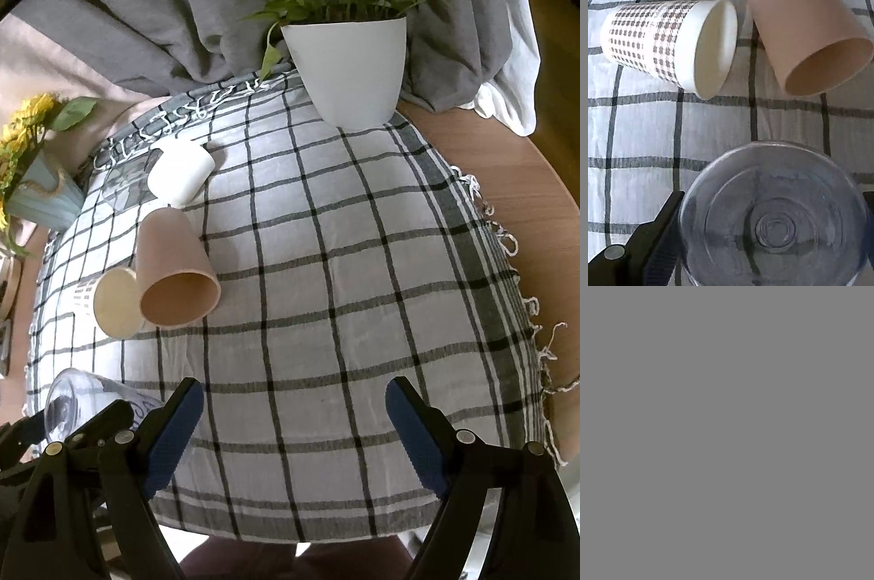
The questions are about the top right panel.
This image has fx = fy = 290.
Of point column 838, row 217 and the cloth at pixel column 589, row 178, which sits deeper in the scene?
the cloth at pixel column 589, row 178
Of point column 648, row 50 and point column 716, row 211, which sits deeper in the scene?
point column 648, row 50
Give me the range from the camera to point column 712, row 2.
about 17.2 cm
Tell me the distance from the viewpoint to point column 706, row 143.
about 22.1 cm
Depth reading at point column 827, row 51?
about 21.0 cm
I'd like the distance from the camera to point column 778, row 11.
about 17.7 cm
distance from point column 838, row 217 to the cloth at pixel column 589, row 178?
about 20.4 cm
